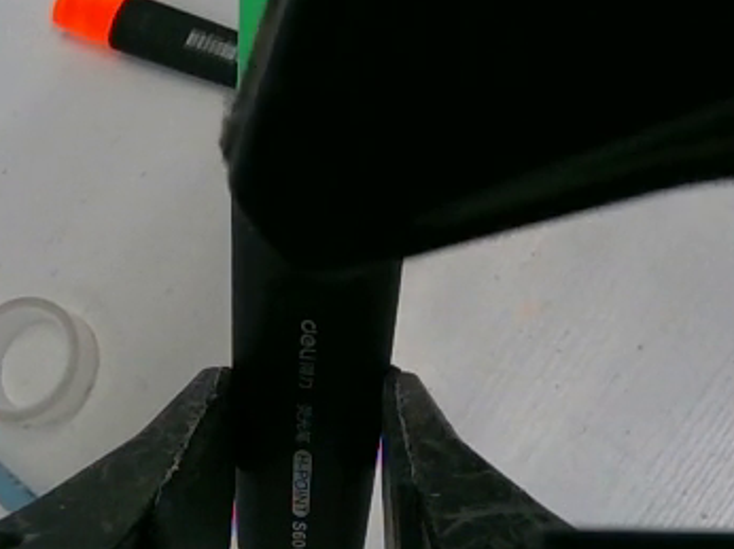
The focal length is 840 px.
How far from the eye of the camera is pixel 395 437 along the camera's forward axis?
4.34 inches

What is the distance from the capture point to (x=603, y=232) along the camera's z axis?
33.4cm

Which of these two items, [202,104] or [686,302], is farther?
[202,104]

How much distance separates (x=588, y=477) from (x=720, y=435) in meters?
0.051

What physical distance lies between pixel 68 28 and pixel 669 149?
1.218 feet

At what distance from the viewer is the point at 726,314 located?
0.320 meters

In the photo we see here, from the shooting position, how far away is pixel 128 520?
81mm

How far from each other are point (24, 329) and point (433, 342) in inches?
6.72

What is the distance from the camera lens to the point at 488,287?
33.3cm

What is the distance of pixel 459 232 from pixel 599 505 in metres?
0.272

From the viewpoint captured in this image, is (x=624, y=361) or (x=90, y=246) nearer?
(x=624, y=361)

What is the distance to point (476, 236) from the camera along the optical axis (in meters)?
0.062

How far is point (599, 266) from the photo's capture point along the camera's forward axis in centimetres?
33.0

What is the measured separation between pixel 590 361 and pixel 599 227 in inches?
2.13

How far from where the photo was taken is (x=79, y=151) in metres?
0.368

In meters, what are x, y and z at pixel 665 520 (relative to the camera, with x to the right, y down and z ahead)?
(0.108, 0.090, 0.302)

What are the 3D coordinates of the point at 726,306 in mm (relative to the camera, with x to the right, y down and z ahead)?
(137, 12, 321)

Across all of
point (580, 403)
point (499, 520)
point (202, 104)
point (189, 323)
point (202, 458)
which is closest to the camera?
point (499, 520)

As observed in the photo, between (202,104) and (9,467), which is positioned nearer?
(9,467)

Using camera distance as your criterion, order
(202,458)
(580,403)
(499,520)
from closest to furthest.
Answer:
1. (499,520)
2. (202,458)
3. (580,403)

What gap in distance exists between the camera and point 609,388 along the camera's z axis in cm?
31.7

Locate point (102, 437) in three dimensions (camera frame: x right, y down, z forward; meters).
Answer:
(-0.107, 0.066, 0.332)

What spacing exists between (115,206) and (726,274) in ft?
0.826
